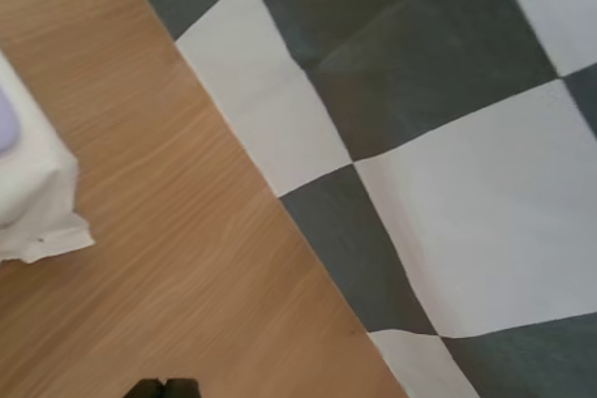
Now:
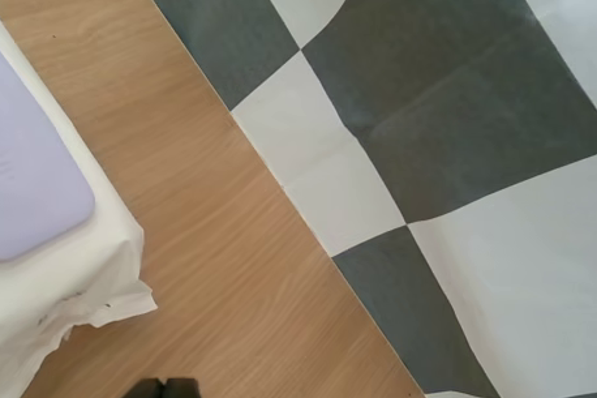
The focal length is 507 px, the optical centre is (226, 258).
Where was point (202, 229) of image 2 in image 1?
[144, 164]
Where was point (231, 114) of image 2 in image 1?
[175, 44]
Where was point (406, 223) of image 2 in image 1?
[351, 162]
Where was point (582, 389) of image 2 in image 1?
[511, 322]
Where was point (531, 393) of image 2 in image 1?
[464, 328]
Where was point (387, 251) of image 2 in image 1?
[333, 190]
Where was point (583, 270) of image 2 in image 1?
[518, 206]
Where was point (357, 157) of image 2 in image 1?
[305, 92]
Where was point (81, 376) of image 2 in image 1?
[15, 314]
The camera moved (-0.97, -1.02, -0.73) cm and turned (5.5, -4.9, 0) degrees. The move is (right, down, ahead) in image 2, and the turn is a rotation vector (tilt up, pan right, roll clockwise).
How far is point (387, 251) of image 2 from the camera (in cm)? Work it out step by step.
Match in image 1: (333, 190)
Lens distortion: small
With the camera's turn undone = (333, 190) rotated by (-5.5, 4.9, 0) degrees = (378, 238)
Disparity in y = 238 - 251 = -13 px
Pixels from centre = 238 - 258 = -20 px
Depth = (focal length × move down - pixels from centre × move ahead) / disparity = (507 × (-1.02) - (-20) × (-0.73)) / (-13) = (-517.14 - 14.6) / (-13) = -531.74 / (-13) = 40.9 cm
